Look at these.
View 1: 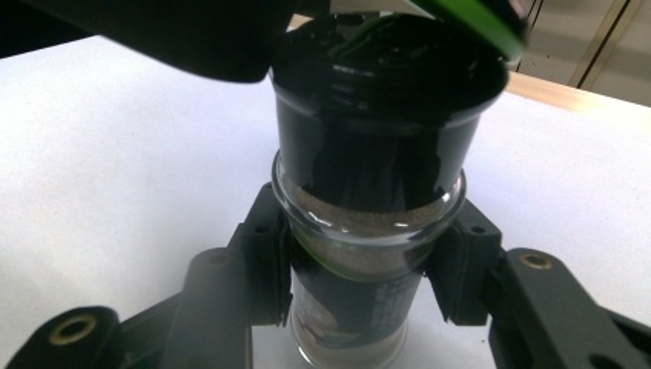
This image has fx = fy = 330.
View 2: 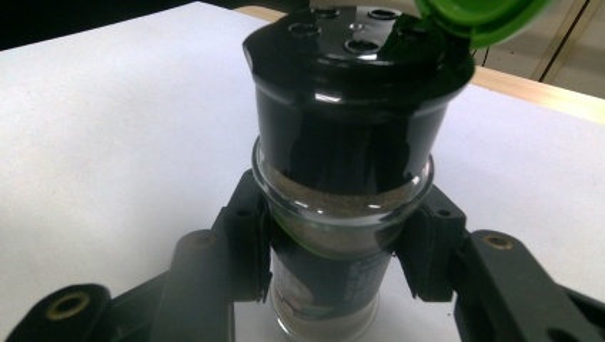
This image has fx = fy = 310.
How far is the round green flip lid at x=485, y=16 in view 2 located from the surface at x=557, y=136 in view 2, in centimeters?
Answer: Straight line: 22.3 cm.
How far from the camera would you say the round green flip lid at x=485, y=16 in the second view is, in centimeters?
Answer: Around 4.6 cm.
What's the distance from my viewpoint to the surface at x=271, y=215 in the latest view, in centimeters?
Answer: I'd estimate 7.0 cm.
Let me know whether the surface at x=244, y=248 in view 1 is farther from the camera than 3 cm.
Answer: yep
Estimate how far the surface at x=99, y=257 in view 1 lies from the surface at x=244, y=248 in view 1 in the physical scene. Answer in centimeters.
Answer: It comes to 11.3 cm.
